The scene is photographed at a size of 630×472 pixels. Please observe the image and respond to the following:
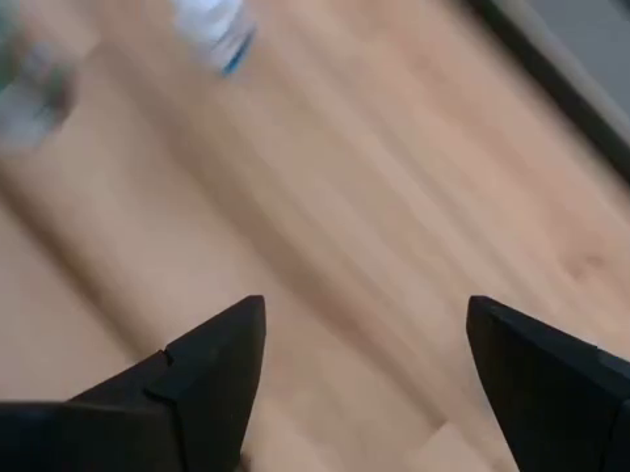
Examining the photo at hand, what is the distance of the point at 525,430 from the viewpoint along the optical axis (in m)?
0.081

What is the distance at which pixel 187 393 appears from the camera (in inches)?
2.48

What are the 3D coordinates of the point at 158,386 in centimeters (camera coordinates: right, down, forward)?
(-2.3, 2.2, 6.3)

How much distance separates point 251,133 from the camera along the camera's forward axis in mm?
359

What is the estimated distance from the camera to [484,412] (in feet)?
1.116

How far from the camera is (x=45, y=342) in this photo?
0.297m

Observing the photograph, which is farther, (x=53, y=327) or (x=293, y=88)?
(x=293, y=88)

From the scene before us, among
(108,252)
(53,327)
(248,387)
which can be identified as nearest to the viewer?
(248,387)

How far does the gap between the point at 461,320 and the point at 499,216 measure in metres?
0.093

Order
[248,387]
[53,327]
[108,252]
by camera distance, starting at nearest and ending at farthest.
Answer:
[248,387], [53,327], [108,252]

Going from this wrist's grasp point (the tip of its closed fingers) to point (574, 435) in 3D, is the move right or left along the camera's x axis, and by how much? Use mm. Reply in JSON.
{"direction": "right", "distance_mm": 27}

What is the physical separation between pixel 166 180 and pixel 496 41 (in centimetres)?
30.9

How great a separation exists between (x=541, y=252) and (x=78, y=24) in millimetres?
434

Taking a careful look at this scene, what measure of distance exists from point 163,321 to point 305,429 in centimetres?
14.0

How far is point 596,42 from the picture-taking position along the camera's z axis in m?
1.306

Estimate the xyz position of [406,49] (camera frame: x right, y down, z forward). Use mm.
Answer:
(80, -162, 369)

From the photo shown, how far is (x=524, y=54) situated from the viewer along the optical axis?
36.1 cm

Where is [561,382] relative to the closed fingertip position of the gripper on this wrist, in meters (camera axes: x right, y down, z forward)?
(0.026, 0.005, -0.039)

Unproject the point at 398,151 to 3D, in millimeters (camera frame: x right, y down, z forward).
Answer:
(71, -71, 360)

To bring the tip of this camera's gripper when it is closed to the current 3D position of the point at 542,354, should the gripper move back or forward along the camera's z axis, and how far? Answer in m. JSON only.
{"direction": "back", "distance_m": 0.034}

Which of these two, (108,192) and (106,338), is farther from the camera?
(108,192)

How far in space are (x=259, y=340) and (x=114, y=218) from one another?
29.1cm

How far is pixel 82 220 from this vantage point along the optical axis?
0.348 meters

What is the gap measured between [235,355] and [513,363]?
5.5 centimetres

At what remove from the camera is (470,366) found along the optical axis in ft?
1.127

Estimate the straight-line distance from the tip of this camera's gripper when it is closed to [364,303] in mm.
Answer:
242
